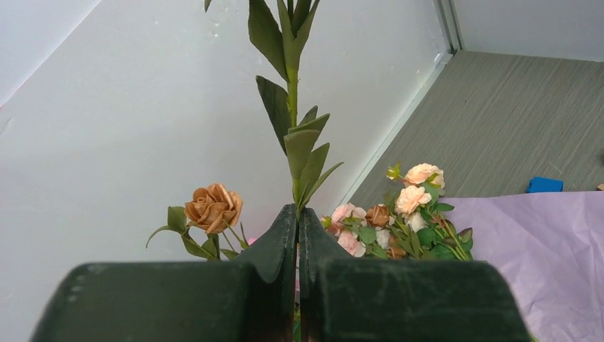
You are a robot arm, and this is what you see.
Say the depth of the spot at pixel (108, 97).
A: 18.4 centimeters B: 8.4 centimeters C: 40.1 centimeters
C

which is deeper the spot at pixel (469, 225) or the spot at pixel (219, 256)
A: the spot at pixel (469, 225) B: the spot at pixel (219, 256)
A

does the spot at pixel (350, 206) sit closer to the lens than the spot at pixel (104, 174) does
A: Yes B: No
B

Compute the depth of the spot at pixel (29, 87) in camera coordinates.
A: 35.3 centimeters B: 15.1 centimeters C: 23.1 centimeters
A

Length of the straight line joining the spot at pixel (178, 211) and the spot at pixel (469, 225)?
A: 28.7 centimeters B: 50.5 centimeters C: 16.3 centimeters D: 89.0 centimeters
B

